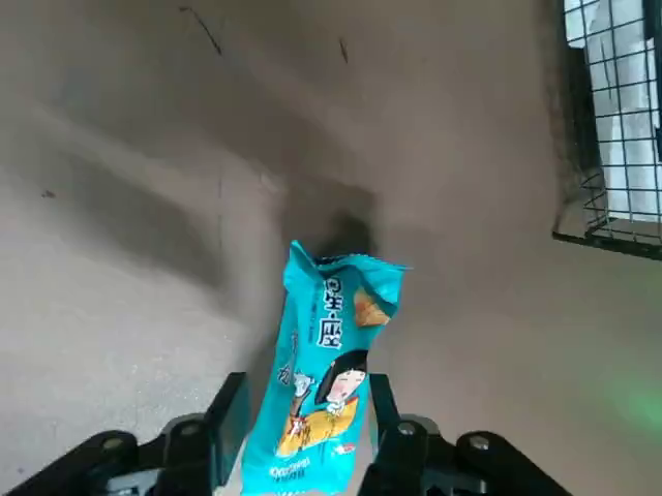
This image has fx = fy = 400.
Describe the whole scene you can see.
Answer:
A teal snack packet with a cartoon figure and white lettering is between your two black gripper fingers, above a dull greyish-brown floor. Part of a black wire basket with something white in it shows at the upper right. There are soft shadows, a few dark marks on the floor and a faint green glow at the right edge.
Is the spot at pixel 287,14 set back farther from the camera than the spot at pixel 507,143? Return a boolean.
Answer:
False
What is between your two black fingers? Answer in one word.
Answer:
Packet
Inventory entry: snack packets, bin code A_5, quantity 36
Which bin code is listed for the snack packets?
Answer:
The bin code listed is A_5.
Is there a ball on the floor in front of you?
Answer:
No, there isn't.
